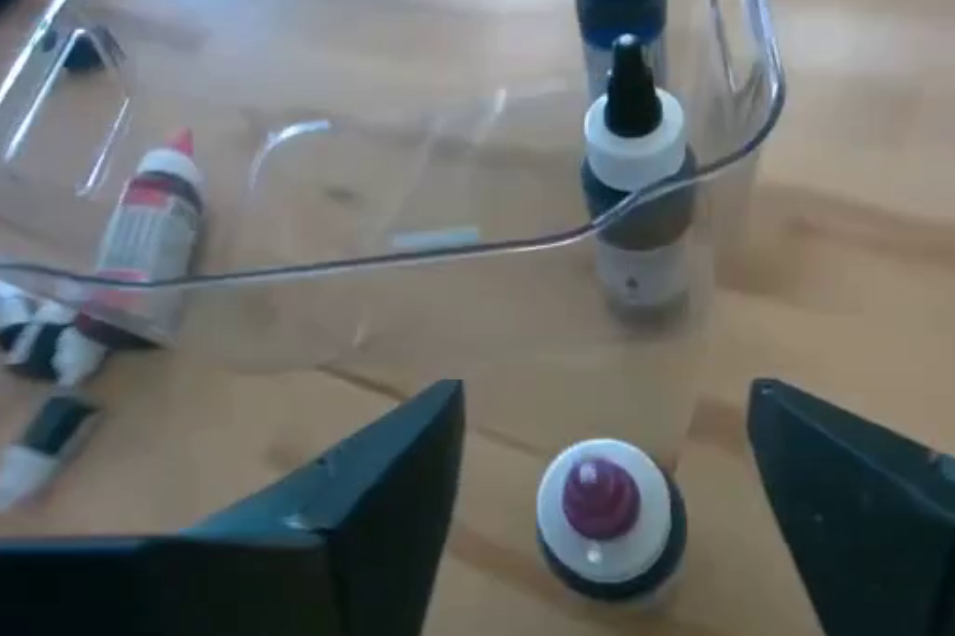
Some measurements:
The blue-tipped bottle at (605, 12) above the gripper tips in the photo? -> Yes.
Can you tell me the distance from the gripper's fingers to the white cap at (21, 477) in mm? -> Roughly 284 mm.
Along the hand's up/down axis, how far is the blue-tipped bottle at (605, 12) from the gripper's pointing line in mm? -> 80 mm up.
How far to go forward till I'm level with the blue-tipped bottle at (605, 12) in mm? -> Roughly 147 mm.
